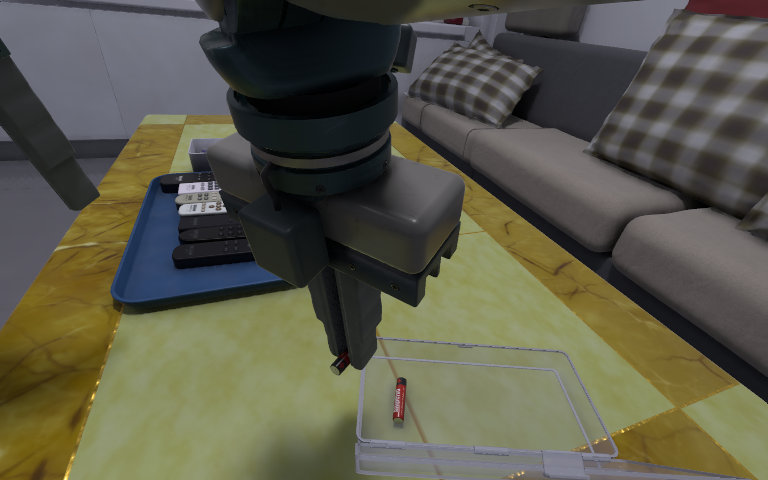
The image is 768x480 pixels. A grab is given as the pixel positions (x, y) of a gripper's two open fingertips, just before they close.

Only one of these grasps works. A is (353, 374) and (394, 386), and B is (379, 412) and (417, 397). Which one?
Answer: B

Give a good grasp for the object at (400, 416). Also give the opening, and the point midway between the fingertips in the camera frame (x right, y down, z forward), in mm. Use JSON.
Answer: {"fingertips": [[383, 400], [415, 405]], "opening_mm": 32, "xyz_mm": [15, 160, 347]}

